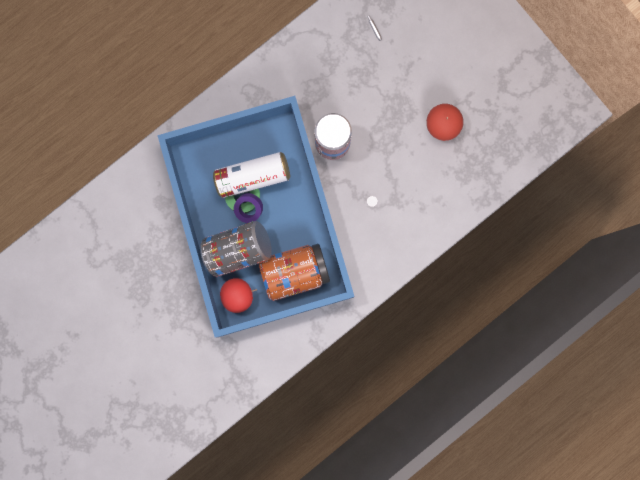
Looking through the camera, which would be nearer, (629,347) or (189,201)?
(189,201)

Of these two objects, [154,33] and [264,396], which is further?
[154,33]

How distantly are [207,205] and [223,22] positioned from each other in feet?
3.27

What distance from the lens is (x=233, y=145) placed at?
6.604ft

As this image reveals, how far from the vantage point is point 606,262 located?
86.87 inches

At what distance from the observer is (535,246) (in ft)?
9.20

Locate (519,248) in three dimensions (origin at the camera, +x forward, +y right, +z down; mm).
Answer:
(2805, 522, 22)

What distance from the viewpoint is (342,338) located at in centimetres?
278.7

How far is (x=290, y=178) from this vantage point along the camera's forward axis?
200.7 centimetres

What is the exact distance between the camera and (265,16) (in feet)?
9.37

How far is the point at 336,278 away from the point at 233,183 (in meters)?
0.26

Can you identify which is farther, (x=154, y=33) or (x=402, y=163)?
(x=154, y=33)

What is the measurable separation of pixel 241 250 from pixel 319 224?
0.18 meters

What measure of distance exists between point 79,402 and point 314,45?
2.617ft

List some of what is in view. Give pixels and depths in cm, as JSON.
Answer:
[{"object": "can", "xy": [332, 136], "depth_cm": 189.3}]

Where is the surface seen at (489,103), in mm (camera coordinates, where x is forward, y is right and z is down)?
(2021, 319, -257)

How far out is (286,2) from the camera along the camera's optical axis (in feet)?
9.38

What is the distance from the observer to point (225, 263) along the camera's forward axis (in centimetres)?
190.4
